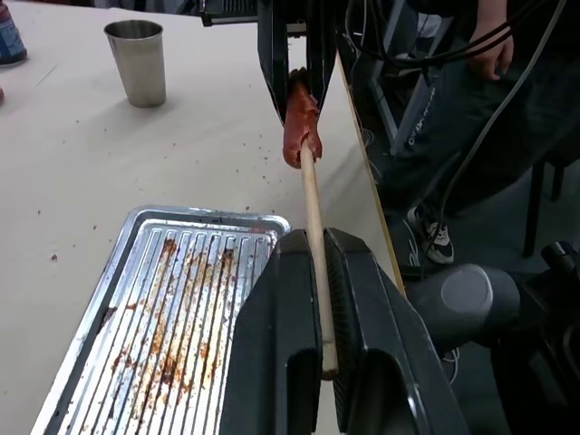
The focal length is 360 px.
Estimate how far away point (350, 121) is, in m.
0.448
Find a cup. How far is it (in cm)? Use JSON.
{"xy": [138, 62], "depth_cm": 39.1}
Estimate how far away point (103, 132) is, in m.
0.393
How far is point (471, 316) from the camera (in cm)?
38.8
